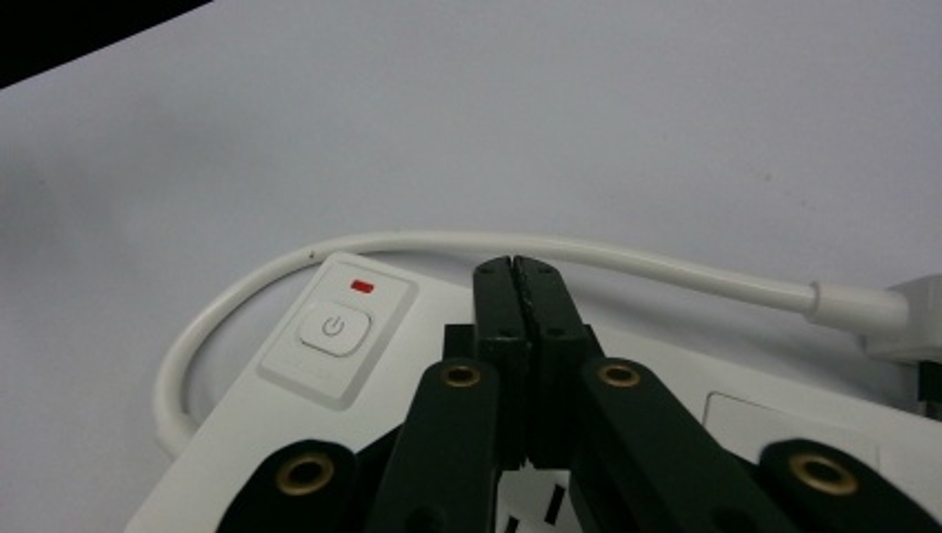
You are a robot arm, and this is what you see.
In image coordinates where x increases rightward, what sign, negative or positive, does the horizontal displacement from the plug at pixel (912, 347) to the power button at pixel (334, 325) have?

Negative.

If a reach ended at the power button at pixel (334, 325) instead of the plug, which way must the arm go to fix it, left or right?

Right.

